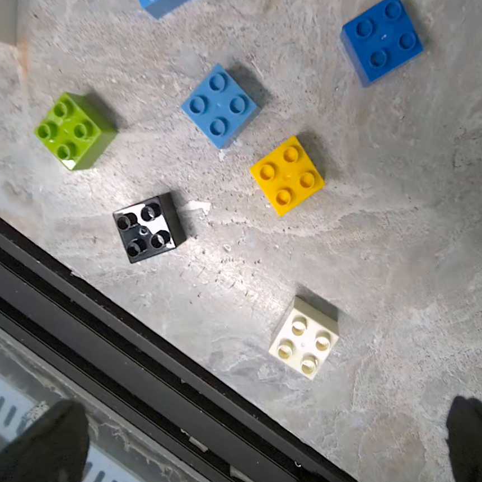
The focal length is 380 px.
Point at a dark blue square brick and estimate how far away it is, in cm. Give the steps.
Location: (379, 36)
Edge pixels: (363, 13), (397, 67)
Apparent size = √((397 - 363)² + (67 - 13)²) = 64 px
Real size ≈ 3.2 cm
Depth = focal length · real size / apparent size = 380 · 3.2 / 64 = 19.0 cm
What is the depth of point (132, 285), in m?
0.25
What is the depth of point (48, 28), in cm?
23.5
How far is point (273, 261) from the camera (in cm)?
24.3
